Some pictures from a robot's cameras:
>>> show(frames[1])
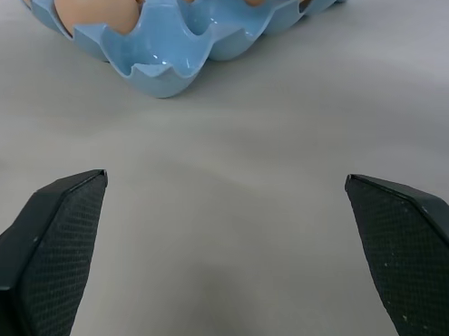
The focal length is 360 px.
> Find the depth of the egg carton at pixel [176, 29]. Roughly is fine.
About 20 cm
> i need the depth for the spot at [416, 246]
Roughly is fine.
About 7 cm
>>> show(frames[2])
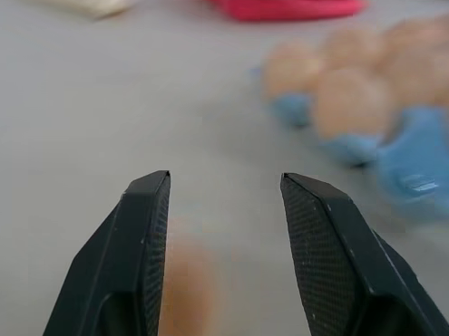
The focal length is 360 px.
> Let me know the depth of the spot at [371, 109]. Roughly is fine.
About 19 cm
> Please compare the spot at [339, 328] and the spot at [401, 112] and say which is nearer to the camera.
The spot at [339, 328]
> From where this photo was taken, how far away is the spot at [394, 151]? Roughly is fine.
About 18 cm
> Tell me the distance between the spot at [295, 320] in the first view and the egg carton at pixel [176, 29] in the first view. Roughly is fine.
About 16 cm
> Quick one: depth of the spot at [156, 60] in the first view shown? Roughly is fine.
About 20 cm
